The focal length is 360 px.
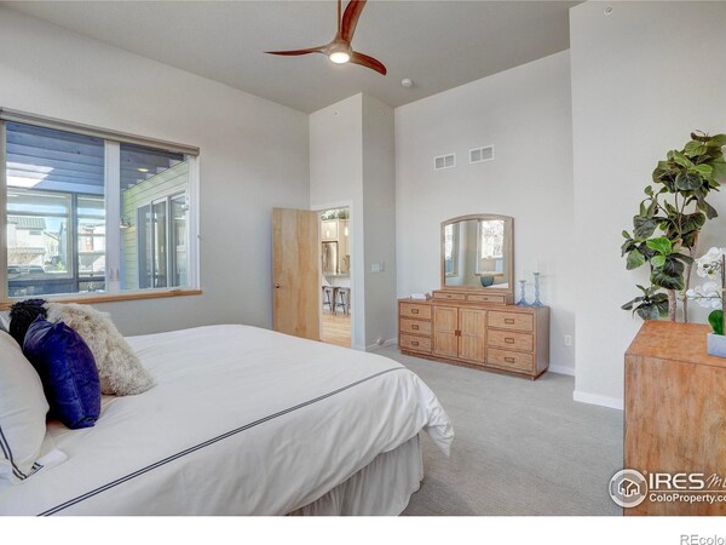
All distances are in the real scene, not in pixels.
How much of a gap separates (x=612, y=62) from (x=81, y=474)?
400cm

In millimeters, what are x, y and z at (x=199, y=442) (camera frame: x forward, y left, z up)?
(1082, 491, -510)

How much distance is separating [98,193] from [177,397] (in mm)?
3159

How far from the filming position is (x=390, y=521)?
3.61ft

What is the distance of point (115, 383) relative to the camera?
1446mm

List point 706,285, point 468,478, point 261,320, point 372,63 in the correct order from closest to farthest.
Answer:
point 706,285 → point 468,478 → point 372,63 → point 261,320

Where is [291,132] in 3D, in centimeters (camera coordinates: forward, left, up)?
(510, 102, 199)

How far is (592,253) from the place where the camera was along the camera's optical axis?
2936mm

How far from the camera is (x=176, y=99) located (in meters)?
3.98

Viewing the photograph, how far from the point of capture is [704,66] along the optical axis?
2.50 meters

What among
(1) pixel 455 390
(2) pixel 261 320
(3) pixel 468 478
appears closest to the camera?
(3) pixel 468 478

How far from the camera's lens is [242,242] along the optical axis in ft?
15.0

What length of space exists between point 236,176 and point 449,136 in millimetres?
2762

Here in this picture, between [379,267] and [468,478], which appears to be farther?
[379,267]

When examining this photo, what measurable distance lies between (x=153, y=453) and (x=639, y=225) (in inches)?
118

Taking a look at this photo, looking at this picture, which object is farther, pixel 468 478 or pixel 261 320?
pixel 261 320

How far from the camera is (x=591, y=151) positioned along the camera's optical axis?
292 cm

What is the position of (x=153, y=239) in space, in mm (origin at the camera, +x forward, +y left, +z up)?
(3970, 2301, 367)

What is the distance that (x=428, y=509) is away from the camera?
67.5 inches

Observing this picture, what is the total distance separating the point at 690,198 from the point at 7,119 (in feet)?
17.3

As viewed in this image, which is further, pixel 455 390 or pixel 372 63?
pixel 455 390

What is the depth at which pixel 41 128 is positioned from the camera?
3258 mm

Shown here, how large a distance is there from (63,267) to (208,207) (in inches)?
58.7
